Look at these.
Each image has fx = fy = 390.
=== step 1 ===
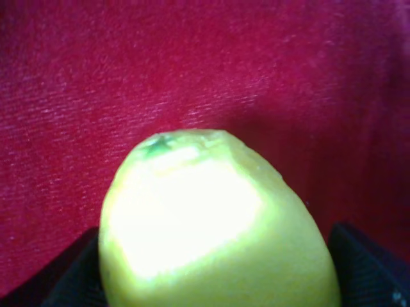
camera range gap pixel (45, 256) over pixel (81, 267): 5 inches
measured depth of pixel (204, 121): 8 inches
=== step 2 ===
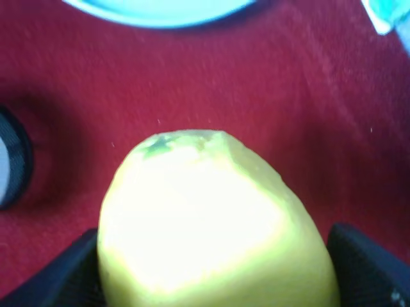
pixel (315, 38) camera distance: 10 inches
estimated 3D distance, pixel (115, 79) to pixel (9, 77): 3 inches
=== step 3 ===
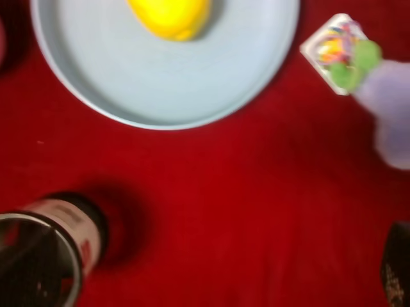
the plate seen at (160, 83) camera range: 14 inches
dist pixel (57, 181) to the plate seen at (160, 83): 5 inches
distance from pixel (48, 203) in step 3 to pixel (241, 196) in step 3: 7 inches
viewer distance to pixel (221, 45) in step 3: 14 inches
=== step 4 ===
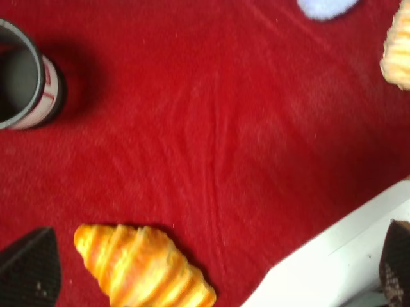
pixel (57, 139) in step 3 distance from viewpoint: 14 inches
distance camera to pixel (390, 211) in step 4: 18 inches
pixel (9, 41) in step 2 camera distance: 10 inches
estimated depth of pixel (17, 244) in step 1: 8 inches
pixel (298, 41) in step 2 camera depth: 10 inches
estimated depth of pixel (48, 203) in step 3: 12 inches
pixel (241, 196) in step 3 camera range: 15 inches
